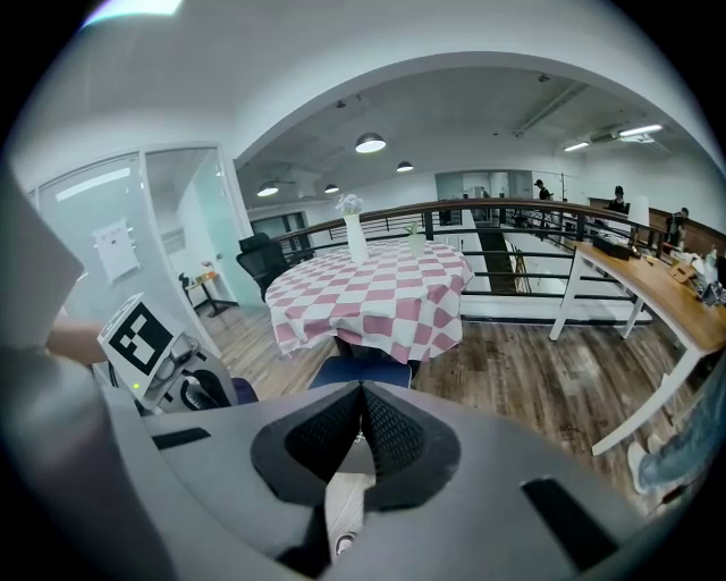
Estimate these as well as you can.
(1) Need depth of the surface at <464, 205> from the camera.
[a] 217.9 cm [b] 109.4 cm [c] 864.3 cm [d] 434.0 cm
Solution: b
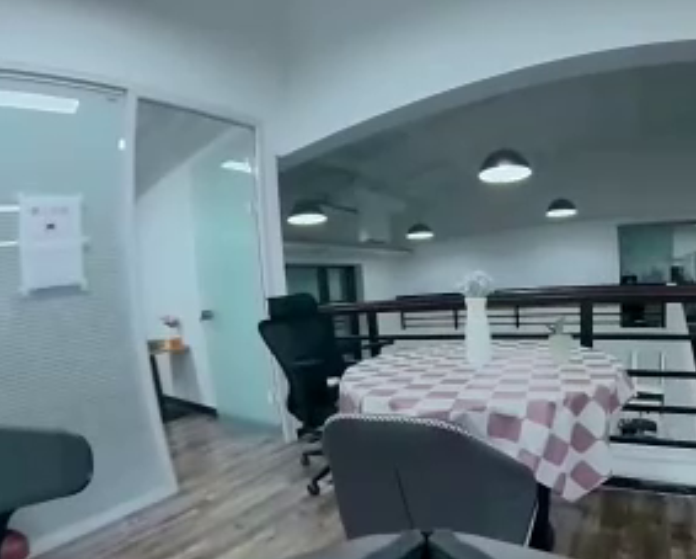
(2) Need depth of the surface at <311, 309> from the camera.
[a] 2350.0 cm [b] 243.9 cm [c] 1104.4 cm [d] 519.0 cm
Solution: b
